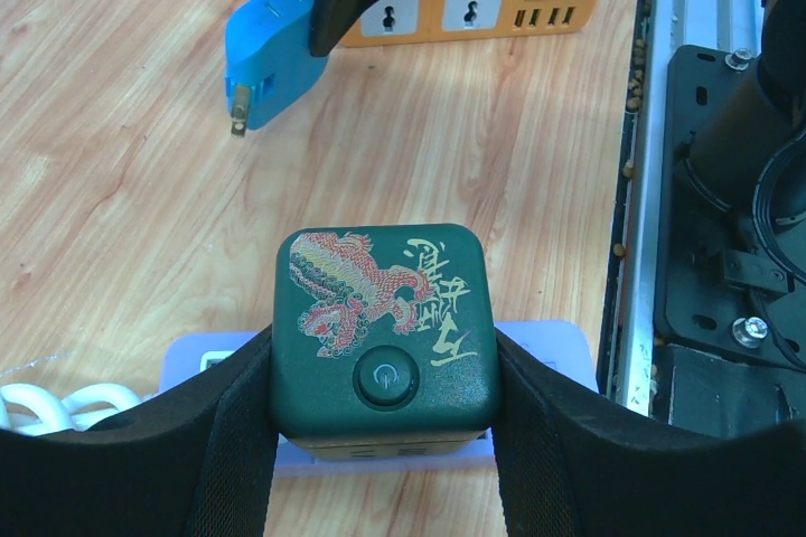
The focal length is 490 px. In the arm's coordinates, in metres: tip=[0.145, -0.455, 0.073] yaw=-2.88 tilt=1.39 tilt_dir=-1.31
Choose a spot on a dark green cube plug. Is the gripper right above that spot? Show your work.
Dark green cube plug: pixel (385, 366)
Going straight down, the gripper lands at: (390, 333)
Error right in the picture ~ -0.001 m
Error up in the picture ~ -0.020 m
Picture right, in the arm's axes = (cos(yaw), sin(yaw)) = (cos(-2.88), sin(-2.88)) = (-0.966, -0.259)
Picture up, in the arm's axes = (-sin(yaw), cos(yaw)) = (0.259, -0.966)
Move = error right * picture right + error up * picture up = -0.001 * (-0.966, -0.259) + (-0.020) * (0.259, -0.966) = (-0.004, 0.020) m
Target = tip + move = (0.145, -0.455) + (-0.004, 0.020) = (0.141, -0.435) m
Distance to move = sqrt((-0.004)**2 + 0.020**2) = 0.02040 m
Lined up (within 0.02 m)? 0.02040 >= 0.02, so no
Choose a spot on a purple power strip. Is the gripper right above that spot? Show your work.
Purple power strip: pixel (550, 338)
Going straight down, the gripper lands at: (390, 333)
Error right in the picture ~ 0.059 m
Error up in the picture ~ 0.012 m
Picture right, in the arm's axes = (cos(yaw), sin(yaw)) = (cos(-2.88), sin(-2.88)) = (-0.966, -0.259)
Picture up, in the arm's axes = (-sin(yaw), cos(yaw)) = (0.259, -0.966)
Move = error right * picture right + error up * picture up = 0.059 * (-0.966, -0.259) + 0.012 * (0.259, -0.966) = (-0.054, -0.027) m
Target = tip + move = (0.145, -0.455) + (-0.054, -0.027) = (0.091, -0.482) m
Distance to move = sqrt((-0.054)**2 + (-0.027)**2) = 0.060 m
Lined up (within 0.02 m)? 0.060 >= 0.02, so no
